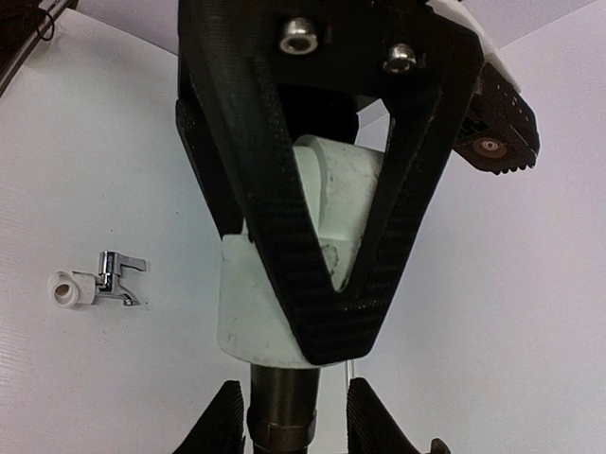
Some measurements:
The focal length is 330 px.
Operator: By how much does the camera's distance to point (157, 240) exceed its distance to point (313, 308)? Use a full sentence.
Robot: The range offset of point (157, 240) beyond point (313, 308) is 15.0 inches.
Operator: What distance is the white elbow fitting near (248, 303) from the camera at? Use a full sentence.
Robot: The depth at the white elbow fitting near (248, 303) is 2.7 inches.
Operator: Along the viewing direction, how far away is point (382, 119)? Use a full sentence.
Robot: Seen from the camera, point (382, 119) lies at a depth of 30.9 inches.
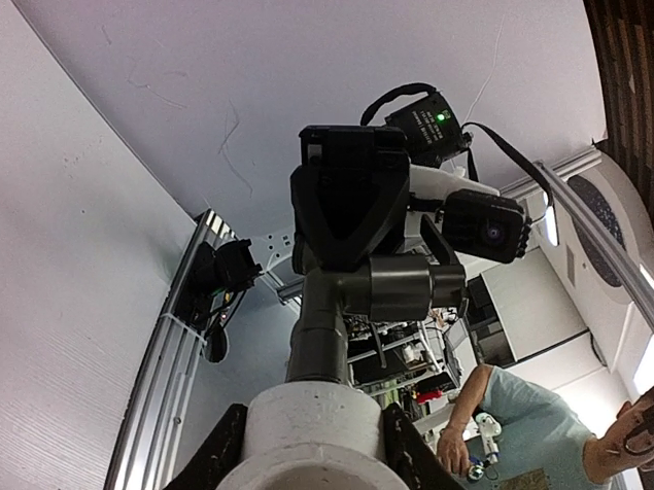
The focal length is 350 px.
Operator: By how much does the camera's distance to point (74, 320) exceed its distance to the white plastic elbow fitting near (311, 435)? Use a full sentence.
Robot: The range offset of point (74, 320) beyond the white plastic elbow fitting near (311, 435) is 13.0 inches.
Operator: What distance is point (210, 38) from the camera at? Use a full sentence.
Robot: The depth at point (210, 38) is 20.9 inches.
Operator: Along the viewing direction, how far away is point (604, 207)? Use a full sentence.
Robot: Seen from the camera, point (604, 207) lies at a depth of 87.8 inches.
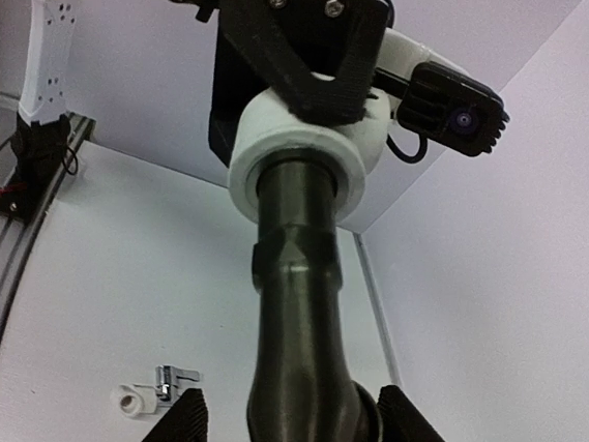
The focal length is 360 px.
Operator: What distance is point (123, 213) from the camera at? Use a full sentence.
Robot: The depth at point (123, 213) is 23.4 inches.
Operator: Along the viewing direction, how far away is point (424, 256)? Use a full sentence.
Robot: Seen from the camera, point (424, 256) lies at a depth of 30.7 inches.
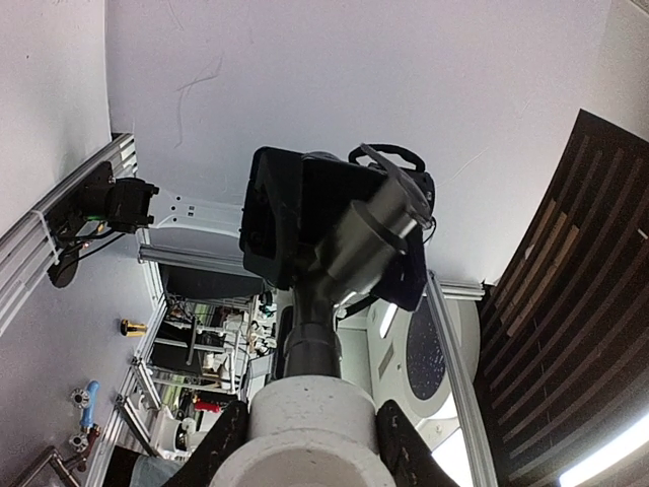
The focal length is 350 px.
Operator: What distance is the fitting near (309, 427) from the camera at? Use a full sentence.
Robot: The depth at the fitting near (309, 427) is 2.9 inches.
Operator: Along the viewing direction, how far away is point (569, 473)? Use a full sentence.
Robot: Seen from the camera, point (569, 473) lies at a depth of 50.5 inches.
